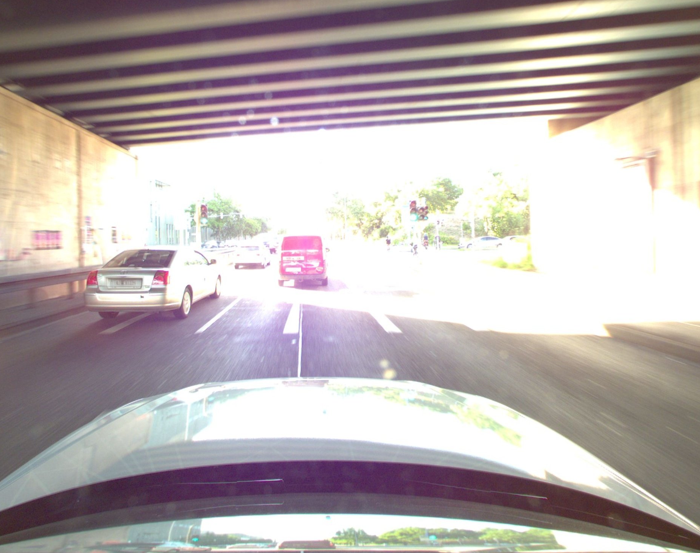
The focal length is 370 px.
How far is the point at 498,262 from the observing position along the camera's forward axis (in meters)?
17.0

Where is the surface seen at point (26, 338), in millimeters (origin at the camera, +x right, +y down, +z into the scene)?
(-5252, 1010, 5433)

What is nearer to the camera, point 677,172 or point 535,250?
point 677,172

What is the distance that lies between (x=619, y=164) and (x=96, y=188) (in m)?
14.8

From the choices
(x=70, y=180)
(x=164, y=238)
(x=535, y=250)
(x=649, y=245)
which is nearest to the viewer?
(x=70, y=180)

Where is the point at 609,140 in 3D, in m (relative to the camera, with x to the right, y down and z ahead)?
(7.02, -3.74, 10.82)

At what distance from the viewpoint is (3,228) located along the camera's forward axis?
6854 mm

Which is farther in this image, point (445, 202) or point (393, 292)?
point (445, 202)

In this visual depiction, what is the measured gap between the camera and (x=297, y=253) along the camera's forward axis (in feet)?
38.8

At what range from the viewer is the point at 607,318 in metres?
6.85

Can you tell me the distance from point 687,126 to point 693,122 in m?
0.17

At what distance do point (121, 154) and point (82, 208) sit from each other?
3179mm

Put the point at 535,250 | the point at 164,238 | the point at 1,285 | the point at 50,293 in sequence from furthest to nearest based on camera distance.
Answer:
the point at 164,238, the point at 535,250, the point at 50,293, the point at 1,285

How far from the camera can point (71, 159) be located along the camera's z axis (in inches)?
354

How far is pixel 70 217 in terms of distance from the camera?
9.01 metres

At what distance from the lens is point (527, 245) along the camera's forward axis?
17792 millimetres

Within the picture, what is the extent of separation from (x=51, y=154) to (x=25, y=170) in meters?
1.06

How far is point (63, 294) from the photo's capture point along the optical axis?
8.82 metres

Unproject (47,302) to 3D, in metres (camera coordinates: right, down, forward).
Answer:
(-7.16, 0.63, 7.90)

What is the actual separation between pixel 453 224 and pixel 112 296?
6237 cm

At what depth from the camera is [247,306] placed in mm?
8685

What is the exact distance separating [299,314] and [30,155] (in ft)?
23.9

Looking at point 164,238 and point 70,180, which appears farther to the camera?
point 164,238
